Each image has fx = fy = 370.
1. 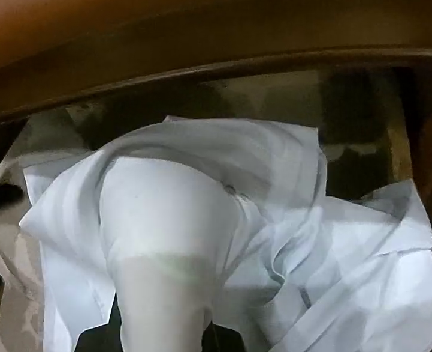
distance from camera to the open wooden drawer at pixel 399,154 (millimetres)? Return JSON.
{"result_mm": 165}
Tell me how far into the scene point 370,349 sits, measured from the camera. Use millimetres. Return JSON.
{"result_mm": 109}
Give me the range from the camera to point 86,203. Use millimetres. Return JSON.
{"result_mm": 109}
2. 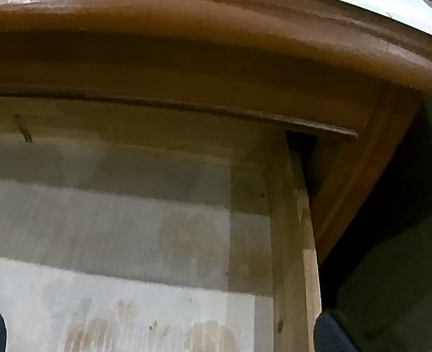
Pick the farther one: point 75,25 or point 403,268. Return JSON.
{"result": "point 403,268"}
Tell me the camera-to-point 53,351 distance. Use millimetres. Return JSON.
{"result_mm": 226}
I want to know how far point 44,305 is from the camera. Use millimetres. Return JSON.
{"result_mm": 249}
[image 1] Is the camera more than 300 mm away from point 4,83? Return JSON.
{"result": false}
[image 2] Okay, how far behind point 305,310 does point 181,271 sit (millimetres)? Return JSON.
{"result_mm": 78}
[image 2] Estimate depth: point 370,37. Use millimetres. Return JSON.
{"result_mm": 146}
